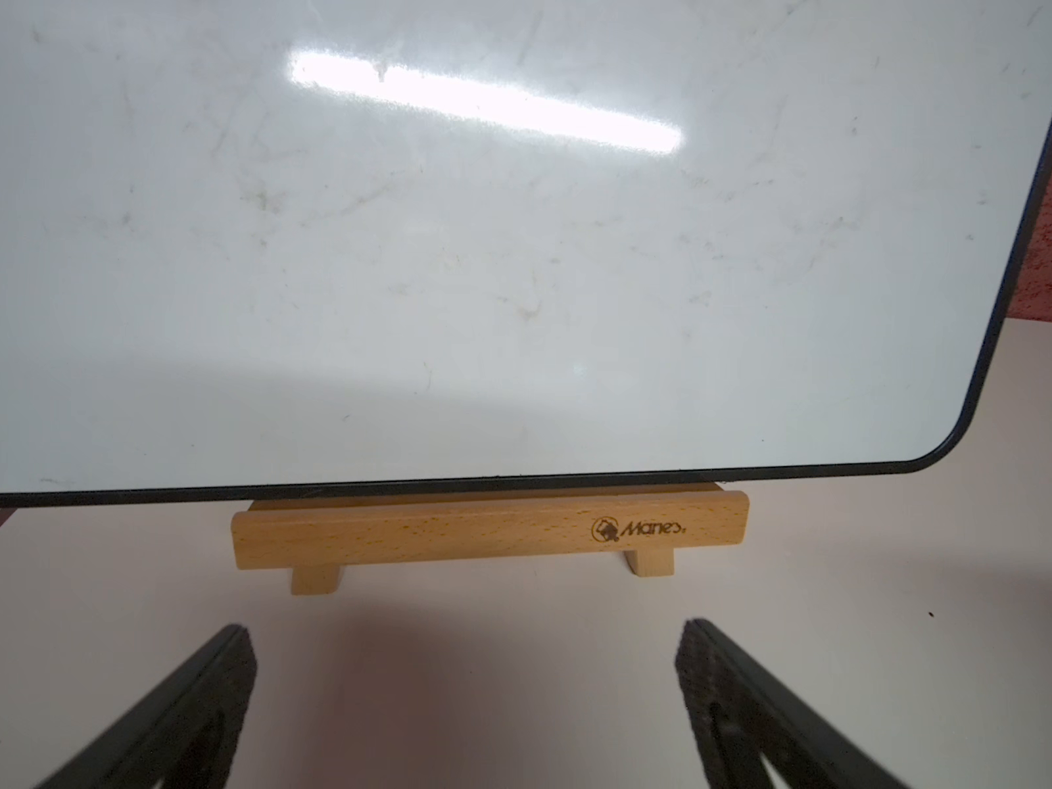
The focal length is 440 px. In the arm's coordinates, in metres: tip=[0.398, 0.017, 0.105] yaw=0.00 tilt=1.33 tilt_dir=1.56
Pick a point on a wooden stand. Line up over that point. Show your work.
Wooden stand: at (490, 528)
Going straight down, the gripper lands at: (452, 759)
Offset right in the picture ≈ 0.011 m
Offset up in the picture ≈ 0.054 m
Picture right, in the arm's axes = (cos(yaw), sin(yaw)) = (cos(0.00), sin(0.00)) = (1.000, 0.000)
Picture up, in the arm's axes = (-sin(yaw), cos(yaw)) = (0.000, 1.000)
Move = offset right × picture right + offset up × picture up = 0.011 × (1.000, 0.000) + 0.054 × (0.000, 1.000) = (0.011, 0.054) m
New position = tip + move = (0.398, 0.017) + (0.011, 0.054) = (0.409, 0.071) m
Distance to move = √(0.011² + 0.054²) = 0.055 m
Already lined up (within 0.02 m)? 0.055 ≥ 0.02, so no
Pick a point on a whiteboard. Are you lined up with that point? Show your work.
Whiteboard: at (454, 240)
Going straight down, the gripper lands at: (452, 759)
Offset right in the picture ≈ -0.007 m
Offset up in the picture ≈ 0.109 m
Picture right, in the arm's axes = (cos(yaw), sin(yaw)) = (cos(0.00), sin(0.00)) = (1.000, 0.000)
Picture up, in the arm's axes = (-sin(yaw), cos(yaw)) = (0.000, 1.000)
Move = offset right × picture right + offset up × picture up = -0.007 × (1.000, 0.000) + 0.109 × (0.000, 1.000) = (-0.007, 0.109) m
New position = tip + move = (0.398, 0.017) + (-0.007, 0.109) = (0.391, 0.126) m
Distance to move = √((-0.007)² + 0.109²) = 0.109 m
Lined up (within 0.02 m)? 0.109 ≥ 0.02, so no
